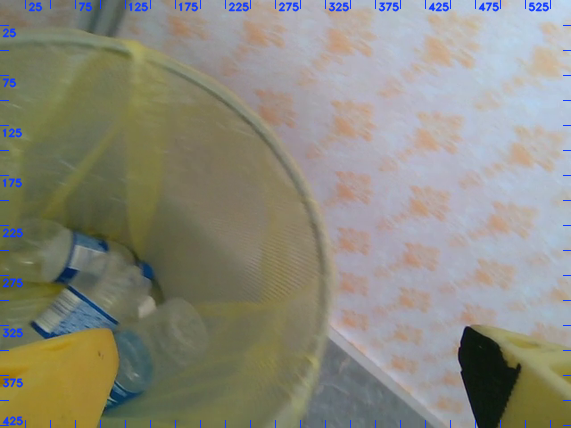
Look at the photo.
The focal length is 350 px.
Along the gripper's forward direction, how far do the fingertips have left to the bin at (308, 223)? 186 mm
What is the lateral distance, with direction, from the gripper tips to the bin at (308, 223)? Right: 18 mm
